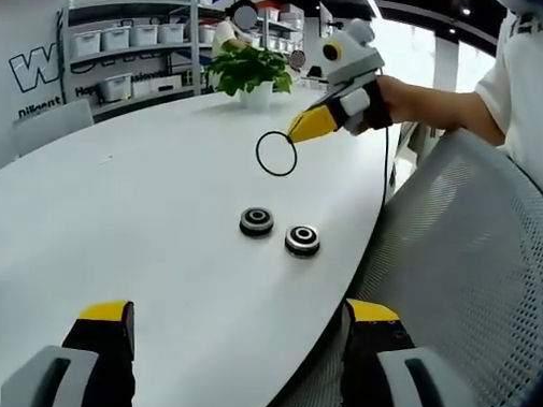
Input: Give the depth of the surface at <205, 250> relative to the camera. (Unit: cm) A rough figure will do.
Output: 26 centimetres
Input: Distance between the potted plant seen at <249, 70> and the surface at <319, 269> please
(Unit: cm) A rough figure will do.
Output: 82 centimetres
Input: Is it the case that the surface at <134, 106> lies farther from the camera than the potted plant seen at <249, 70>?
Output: yes
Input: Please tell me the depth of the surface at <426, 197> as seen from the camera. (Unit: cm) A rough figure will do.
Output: 26 centimetres
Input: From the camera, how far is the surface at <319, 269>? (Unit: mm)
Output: 247 millimetres
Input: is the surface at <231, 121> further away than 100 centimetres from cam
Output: no
